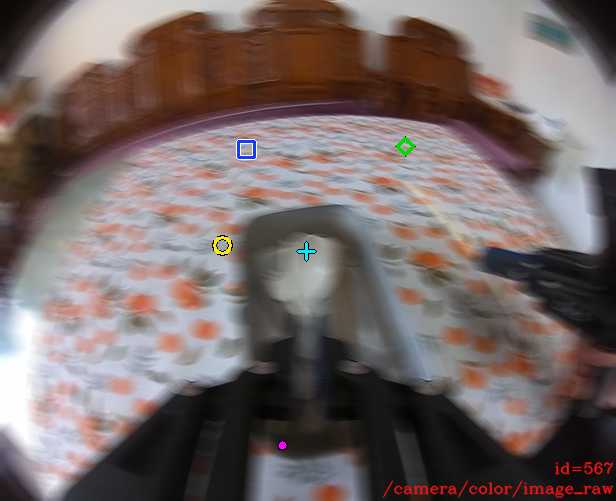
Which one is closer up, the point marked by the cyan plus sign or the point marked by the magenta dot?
point marked by the magenta dot
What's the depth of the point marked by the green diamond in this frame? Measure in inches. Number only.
18.0
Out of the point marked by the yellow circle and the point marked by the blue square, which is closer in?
point marked by the yellow circle
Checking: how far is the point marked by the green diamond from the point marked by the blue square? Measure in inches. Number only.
13.8
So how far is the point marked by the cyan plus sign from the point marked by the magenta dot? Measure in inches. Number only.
6.7
